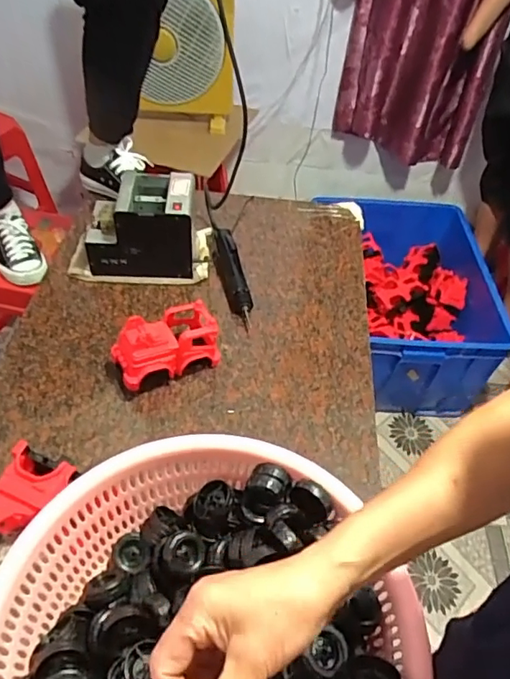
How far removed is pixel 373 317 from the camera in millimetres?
1559

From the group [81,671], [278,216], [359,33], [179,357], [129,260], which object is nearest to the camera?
[81,671]

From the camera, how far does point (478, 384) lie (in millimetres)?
1430

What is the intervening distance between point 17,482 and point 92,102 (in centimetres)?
67.9

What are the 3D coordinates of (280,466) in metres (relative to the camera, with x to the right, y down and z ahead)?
(0.028, 0.140, 0.578)

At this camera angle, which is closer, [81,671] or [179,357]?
[81,671]

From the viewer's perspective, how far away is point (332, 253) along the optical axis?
101.3cm

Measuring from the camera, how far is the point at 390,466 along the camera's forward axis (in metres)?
1.425

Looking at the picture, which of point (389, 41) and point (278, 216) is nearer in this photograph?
point (278, 216)

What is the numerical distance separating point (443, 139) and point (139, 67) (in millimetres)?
1257

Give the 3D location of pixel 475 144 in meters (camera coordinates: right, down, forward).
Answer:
(0.703, -0.623, 1.678)

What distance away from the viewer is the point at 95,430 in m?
0.735

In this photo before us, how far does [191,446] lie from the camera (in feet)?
1.891

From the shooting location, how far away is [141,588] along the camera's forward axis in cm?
56.3

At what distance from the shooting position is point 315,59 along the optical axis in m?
1.677

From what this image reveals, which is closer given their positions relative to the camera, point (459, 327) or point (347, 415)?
point (347, 415)

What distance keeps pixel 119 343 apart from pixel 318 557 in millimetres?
510

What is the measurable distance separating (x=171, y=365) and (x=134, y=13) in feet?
1.745

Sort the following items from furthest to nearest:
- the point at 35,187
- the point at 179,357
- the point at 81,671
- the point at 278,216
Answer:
the point at 35,187, the point at 278,216, the point at 179,357, the point at 81,671

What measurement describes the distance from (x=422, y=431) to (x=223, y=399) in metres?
0.909

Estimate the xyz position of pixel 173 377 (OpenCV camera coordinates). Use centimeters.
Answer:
(-12.3, 5.8, 79.1)

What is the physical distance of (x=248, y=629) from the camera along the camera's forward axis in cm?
29.6

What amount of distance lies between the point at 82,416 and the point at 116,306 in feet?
0.713
